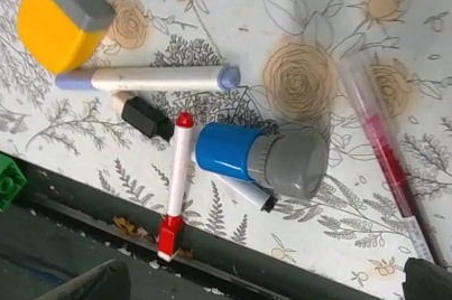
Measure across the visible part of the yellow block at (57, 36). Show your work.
Physical size ≈ 4.5 cm
Edges: (19, 10), (88, 57)
Apparent size = √((88 - 19)² + (57 - 10)²) = 83 px
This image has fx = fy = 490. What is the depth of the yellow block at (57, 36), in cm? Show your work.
Depth = focal length · physical size / apparent size = 490 · 4.5 / 83 = 26.6 cm
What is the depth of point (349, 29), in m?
0.223
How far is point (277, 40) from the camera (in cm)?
23.9
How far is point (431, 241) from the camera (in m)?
0.249
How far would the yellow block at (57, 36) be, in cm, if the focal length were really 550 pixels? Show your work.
Depth = focal length · physical size / apparent size = 550 · 4.5 / 83 = 29.8 cm
